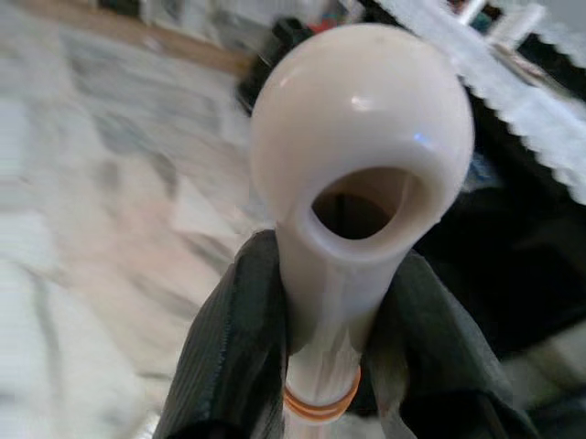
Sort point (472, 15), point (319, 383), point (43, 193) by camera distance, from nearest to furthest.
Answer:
point (319, 383) → point (43, 193) → point (472, 15)

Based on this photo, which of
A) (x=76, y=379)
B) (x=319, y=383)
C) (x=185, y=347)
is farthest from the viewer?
(x=76, y=379)

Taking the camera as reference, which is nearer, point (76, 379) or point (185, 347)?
point (185, 347)

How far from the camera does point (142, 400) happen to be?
779mm

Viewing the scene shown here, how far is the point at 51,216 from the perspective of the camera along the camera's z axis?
0.900 meters

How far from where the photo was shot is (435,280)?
0.232ft

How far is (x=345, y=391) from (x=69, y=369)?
85.9 cm

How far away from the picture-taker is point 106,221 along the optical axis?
954mm

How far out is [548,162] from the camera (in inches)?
36.62

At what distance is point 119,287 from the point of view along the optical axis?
871 millimetres

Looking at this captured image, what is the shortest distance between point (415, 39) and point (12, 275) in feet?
3.247

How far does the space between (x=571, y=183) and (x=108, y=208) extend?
45.44 inches

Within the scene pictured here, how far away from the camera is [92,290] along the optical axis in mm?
846

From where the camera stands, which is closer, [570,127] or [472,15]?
[570,127]

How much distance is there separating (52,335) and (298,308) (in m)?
0.904

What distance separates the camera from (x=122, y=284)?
0.876 meters

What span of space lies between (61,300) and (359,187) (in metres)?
0.936

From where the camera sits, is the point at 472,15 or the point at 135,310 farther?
the point at 472,15

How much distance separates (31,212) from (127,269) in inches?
10.32

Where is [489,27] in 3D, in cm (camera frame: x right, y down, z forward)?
(59.2, -58.7, 115.1)

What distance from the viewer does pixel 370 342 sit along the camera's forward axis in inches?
3.13

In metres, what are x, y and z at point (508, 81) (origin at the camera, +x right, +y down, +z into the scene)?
(0.573, -0.370, 1.012)

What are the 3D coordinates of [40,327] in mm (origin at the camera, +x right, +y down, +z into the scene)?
(-537, 230, 778)
